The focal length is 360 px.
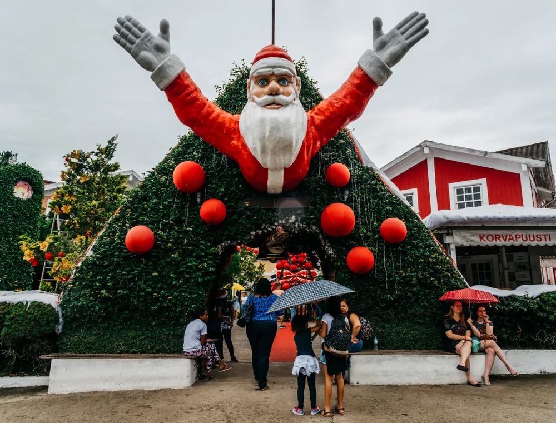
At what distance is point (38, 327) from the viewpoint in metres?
5.42

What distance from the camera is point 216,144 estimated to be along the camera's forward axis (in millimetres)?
5512

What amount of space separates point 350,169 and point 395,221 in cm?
124

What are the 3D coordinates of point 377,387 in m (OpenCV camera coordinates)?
(1.46, 2.58, 5.28)

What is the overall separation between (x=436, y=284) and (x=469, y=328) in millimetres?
837

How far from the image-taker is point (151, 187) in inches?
248

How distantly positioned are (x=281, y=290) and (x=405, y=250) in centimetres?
862

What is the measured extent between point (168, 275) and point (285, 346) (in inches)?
189

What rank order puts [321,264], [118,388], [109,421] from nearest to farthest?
[109,421] < [118,388] < [321,264]

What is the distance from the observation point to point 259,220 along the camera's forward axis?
19.8 feet

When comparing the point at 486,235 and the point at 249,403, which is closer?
the point at 249,403

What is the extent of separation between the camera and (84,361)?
17.3 ft

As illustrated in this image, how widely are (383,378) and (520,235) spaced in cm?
430

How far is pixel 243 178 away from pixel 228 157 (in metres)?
0.45

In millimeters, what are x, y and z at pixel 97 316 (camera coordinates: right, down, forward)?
(-2840, 1654, 5656)

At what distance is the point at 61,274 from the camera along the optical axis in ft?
22.7

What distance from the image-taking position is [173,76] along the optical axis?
4977 mm

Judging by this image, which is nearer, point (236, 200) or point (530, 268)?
point (236, 200)

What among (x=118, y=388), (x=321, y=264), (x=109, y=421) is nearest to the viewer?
(x=109, y=421)

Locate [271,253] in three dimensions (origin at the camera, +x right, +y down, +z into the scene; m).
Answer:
(-0.19, 1.13, 9.70)

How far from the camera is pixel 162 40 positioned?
5023 mm

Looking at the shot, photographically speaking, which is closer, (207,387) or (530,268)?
(207,387)

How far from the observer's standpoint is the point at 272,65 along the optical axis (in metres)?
5.17
